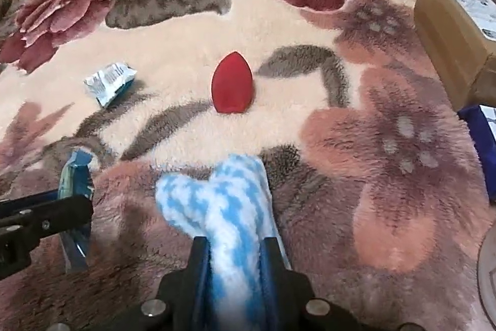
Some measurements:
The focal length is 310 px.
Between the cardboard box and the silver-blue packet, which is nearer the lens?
the cardboard box
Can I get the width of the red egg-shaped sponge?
around 4.0 cm
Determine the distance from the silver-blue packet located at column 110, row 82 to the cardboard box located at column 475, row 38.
around 35.4 cm
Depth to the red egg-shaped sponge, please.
around 27.3 cm
